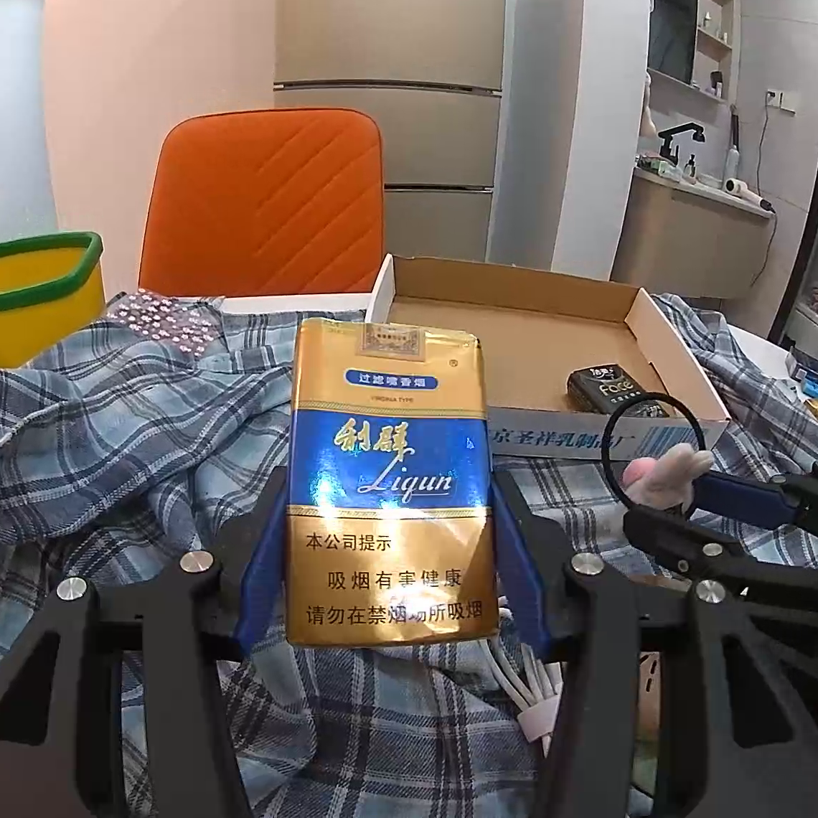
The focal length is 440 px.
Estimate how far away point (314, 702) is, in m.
0.124
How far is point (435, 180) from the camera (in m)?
0.959
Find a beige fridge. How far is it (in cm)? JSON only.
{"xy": [410, 6], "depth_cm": 71.7}
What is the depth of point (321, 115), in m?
0.519
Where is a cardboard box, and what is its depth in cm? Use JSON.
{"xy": [538, 323], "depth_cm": 36.5}
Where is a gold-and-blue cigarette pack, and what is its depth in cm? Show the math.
Location: (390, 518)
Edge pixels: (288, 482), (489, 482)
Size in pixels = 489 - 288 = 201 px
Real size ≈ 5.1 cm
Distance = focal length · real size / size in pixels = 440 · 5.1 / 201 = 11.2 cm
